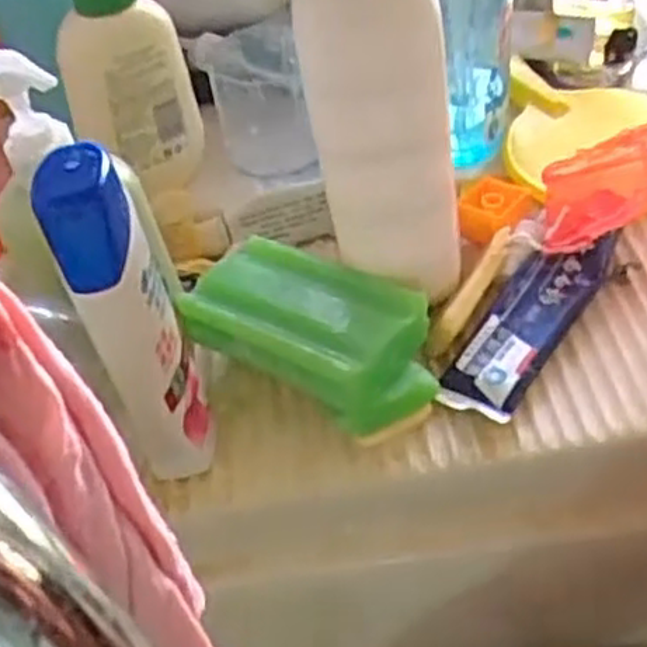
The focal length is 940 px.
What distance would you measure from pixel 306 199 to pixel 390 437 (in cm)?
19.4

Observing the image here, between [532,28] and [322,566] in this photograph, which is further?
[532,28]

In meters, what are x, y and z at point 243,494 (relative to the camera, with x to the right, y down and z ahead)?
(-0.038, 0.082, 0.450)

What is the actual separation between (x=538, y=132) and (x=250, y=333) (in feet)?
0.844

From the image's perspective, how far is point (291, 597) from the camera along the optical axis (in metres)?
0.473

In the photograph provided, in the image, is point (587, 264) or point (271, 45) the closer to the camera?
point (587, 264)

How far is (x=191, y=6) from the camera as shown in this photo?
0.732m

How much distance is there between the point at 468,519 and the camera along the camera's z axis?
1.497 feet

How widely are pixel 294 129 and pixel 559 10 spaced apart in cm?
24.9

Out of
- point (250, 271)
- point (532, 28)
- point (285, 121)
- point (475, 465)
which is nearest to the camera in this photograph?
point (475, 465)

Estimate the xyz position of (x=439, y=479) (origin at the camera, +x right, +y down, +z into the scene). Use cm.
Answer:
(5.5, 7.4, 44.5)

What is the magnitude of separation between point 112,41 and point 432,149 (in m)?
0.207

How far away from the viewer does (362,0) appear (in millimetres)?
419

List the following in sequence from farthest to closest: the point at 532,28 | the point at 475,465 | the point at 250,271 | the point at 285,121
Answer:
the point at 532,28, the point at 285,121, the point at 250,271, the point at 475,465

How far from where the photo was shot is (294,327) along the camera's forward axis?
460 mm

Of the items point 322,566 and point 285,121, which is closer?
point 322,566

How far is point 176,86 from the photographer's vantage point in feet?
1.859

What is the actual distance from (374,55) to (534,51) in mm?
294

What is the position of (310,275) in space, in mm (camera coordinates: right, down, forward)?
(-7, -25, 494)

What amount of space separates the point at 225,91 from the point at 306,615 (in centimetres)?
31.7

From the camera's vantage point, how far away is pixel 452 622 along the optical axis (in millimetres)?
496

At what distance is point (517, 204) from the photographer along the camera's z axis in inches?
20.96

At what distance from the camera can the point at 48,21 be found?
57.9cm
